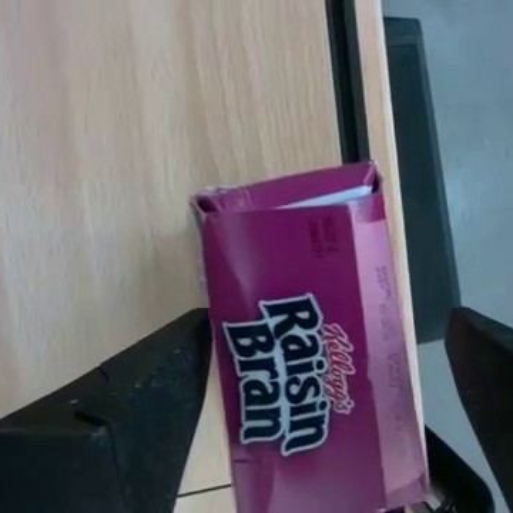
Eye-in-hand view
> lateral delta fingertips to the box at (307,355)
left: 0.8 centimeters
